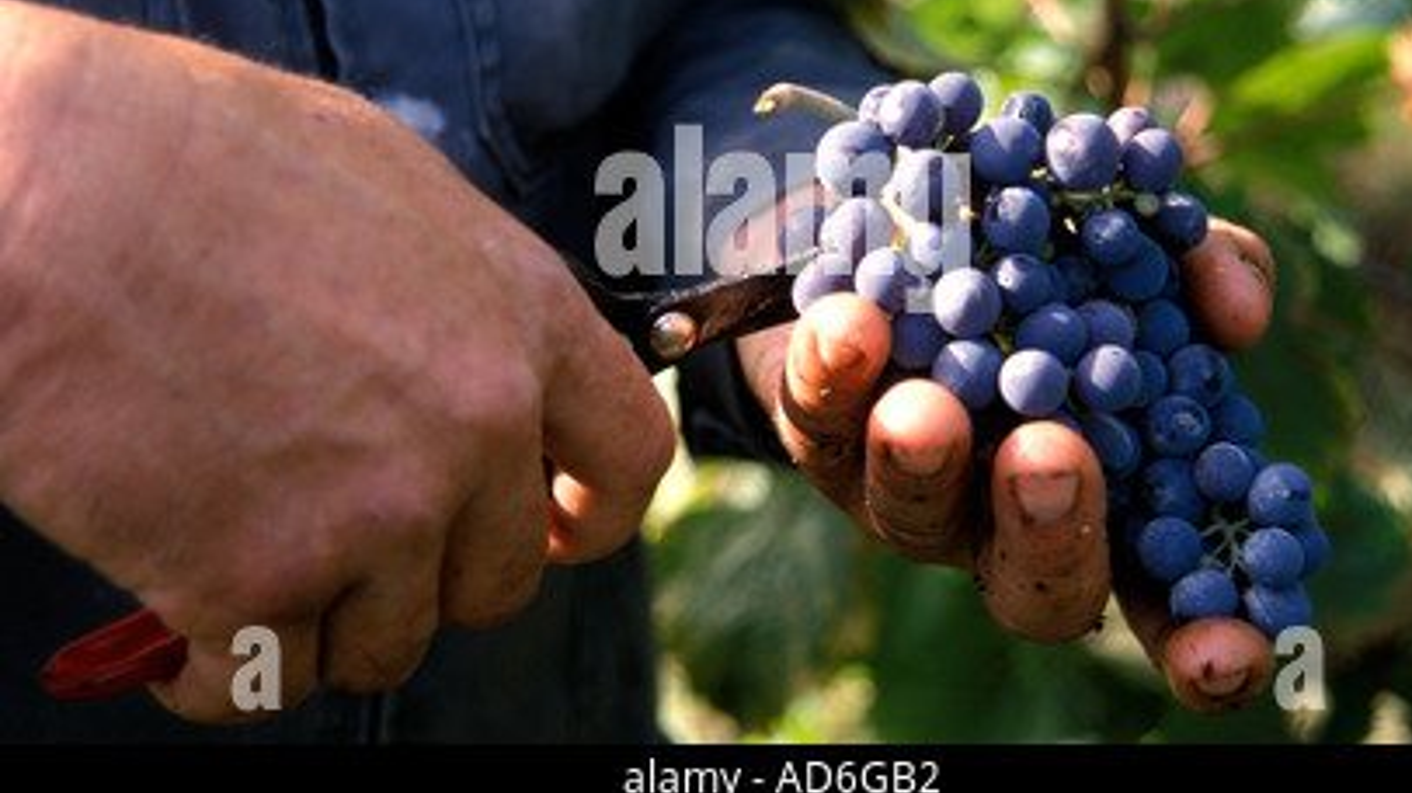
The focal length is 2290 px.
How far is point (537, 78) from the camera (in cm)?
51.1
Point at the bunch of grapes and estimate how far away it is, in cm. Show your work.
Position in the image: (1069, 318)
Endpoints: (867, 95), (1305, 624)
Size in pixels = √((1305 - 867)² + (624 - 95)²) = 687 px
Physical size ≈ 12.9 cm
Depth = focal length × physical size / size in pixels = 2290 × 12.9 / 687 = 43.0 cm
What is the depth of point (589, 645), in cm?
59.5
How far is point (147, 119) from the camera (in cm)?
36.9
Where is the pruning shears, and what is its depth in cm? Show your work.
Position in the image: (624, 311)
Endpoints: (53, 693), (805, 255)
Size in pixels = √((805 - 53)² + (693 - 255)²) = 870 px
Physical size ≈ 16.7 cm
Depth = focal length × physical size / size in pixels = 2290 × 16.7 / 870 = 44.0 cm
